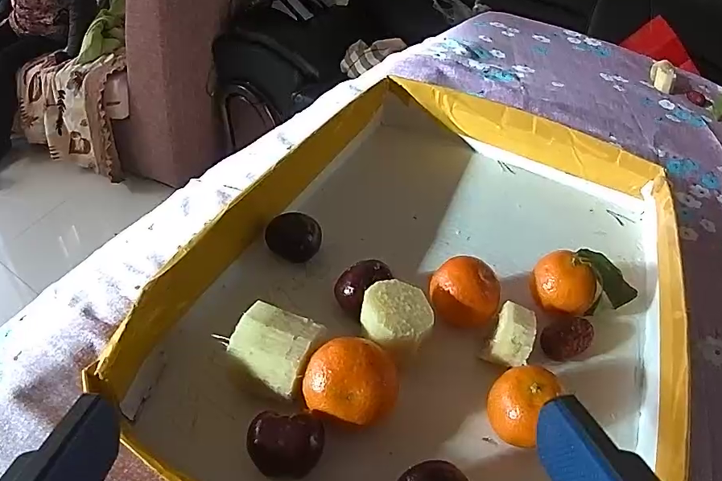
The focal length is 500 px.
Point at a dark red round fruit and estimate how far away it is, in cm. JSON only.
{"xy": [352, 283], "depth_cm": 22.9}
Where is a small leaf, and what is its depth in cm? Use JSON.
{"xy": [612, 280], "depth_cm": 24.6}
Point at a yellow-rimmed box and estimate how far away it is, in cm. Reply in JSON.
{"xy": [419, 174], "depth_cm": 33.2}
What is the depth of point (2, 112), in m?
1.63
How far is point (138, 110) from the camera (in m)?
1.38
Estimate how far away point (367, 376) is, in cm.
17.8
